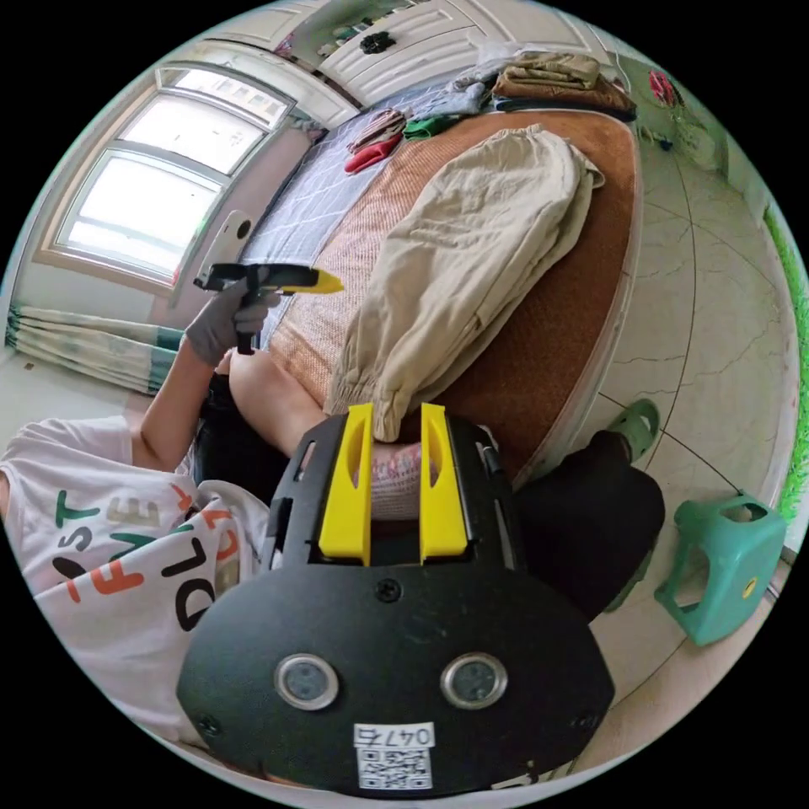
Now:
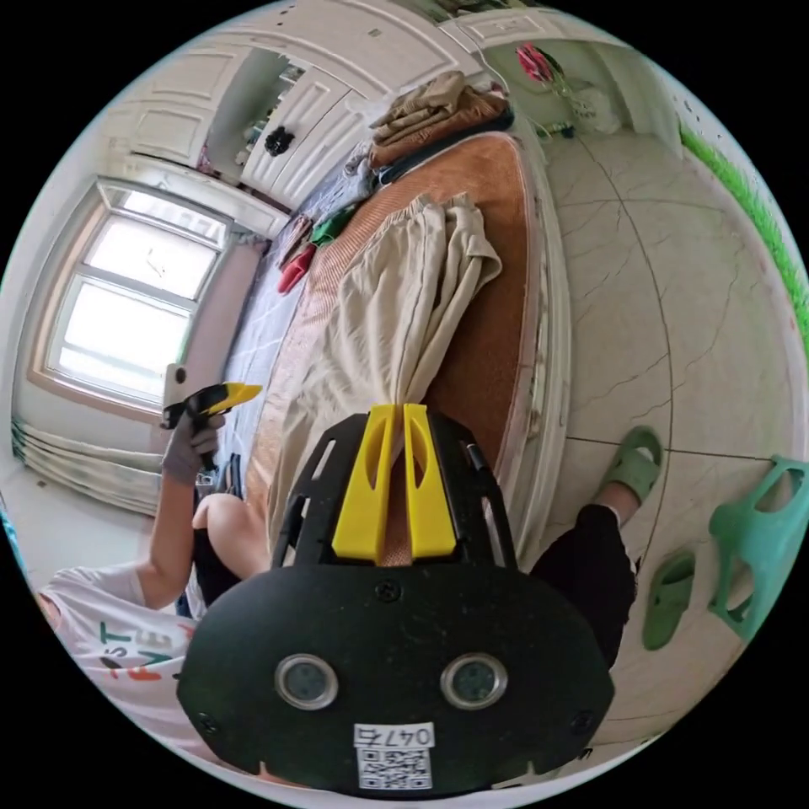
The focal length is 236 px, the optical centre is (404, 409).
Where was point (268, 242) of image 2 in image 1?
[324, 131]
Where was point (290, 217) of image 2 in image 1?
[360, 112]
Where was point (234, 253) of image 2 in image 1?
[284, 135]
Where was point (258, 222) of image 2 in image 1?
[321, 110]
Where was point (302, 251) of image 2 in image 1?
[385, 139]
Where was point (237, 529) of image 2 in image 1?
[265, 377]
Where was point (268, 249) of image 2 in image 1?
[322, 138]
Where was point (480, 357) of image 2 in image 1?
[592, 263]
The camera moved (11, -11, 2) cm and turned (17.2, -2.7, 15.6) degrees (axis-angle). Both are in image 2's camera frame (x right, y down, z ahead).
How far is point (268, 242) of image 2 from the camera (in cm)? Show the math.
In image 1: (324, 131)
Lens distortion: too large to triangulate
Estimated depth ~ 163.0 cm
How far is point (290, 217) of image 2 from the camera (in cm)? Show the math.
In image 1: (360, 112)
Lens distortion: too large to triangulate
Estimated depth ~ 129.3 cm
